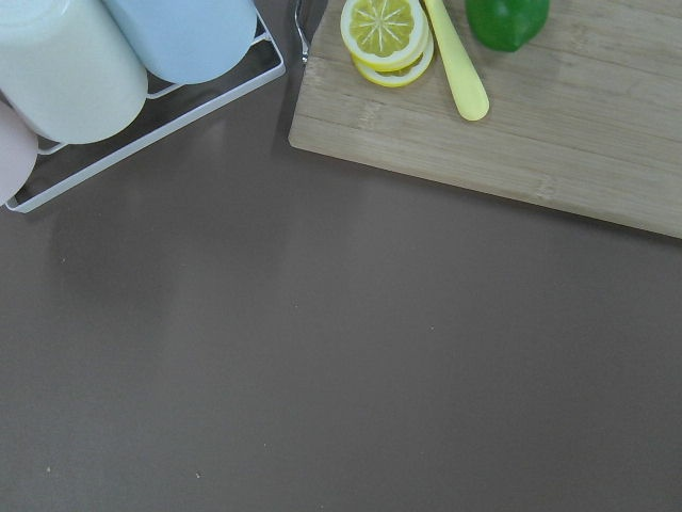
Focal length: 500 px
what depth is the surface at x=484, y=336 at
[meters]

0.362 meters.

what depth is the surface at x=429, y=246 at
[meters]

0.367 meters.

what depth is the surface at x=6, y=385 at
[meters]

0.369 meters.

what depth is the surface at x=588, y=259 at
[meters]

0.364 meters.

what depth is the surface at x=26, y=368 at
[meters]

0.369 meters.

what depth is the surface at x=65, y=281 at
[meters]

0.372 meters.

